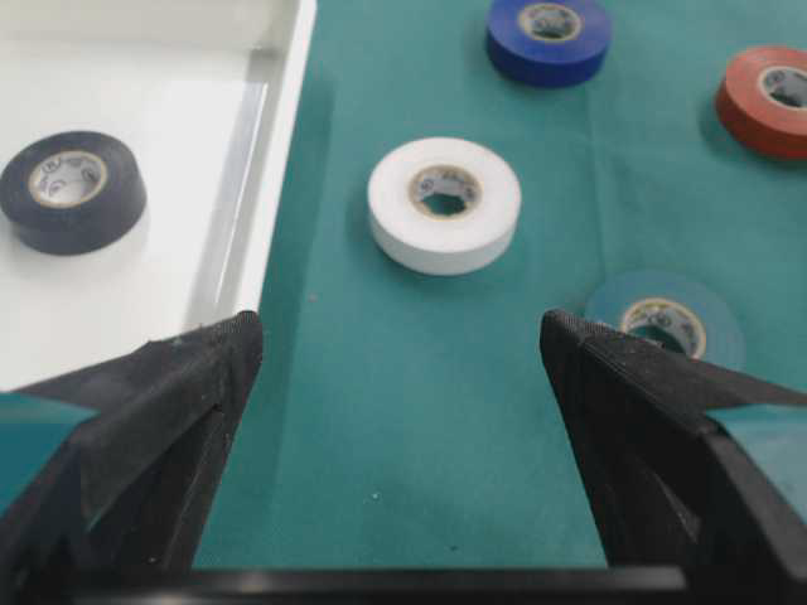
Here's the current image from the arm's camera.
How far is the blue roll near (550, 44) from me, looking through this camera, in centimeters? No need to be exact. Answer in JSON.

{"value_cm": 47}

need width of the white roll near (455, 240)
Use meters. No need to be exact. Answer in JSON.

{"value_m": 0.07}

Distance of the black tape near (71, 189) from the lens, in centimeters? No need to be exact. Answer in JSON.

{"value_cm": 40}

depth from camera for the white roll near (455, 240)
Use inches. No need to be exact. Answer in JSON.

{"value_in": 15}

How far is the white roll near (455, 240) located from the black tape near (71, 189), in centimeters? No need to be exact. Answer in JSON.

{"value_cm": 19}

